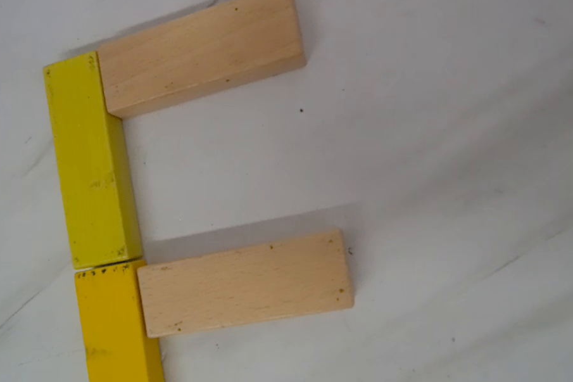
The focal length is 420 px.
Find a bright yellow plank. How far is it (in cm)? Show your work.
Pixel: (91, 147)
Opposite edges: (75, 58), (108, 263)
Apparent span = sqrt((108 - 75)**2 + (263 - 58)**2) = 208 px
Real span ~ 8.7 cm
Depth = focal length * real span / apparent span = 420 * 8.7 / 208 = 17.6 cm
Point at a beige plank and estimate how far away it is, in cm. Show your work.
Pixel: (285, 279)
Opposite edges: (142, 300), (347, 268)
Apparent span = sqrt((347 - 142)**2 + (300 - 268)**2) = 207 px
Real span ~ 8.7 cm
Depth = focal length * real span / apparent span = 420 * 8.7 / 207 = 17.7 cm
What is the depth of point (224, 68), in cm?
17.4
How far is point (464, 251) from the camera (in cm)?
16.7
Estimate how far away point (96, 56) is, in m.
0.19
